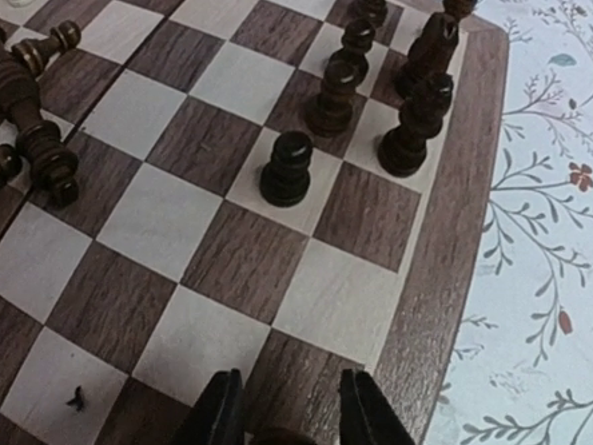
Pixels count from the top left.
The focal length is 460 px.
The along-axis distance from the fingertips to the dark pawn at (x=285, y=179) works out to 5.5 cm.
The side-to-side move that centers the gripper on the board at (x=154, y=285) is 4.0 cm left.
To aim the arm at the dark pawn at (x=285, y=179), jog it 0.2 cm left and 2.5 cm up.
The approach-axis offset between the TCP and the board is 3.5 cm.
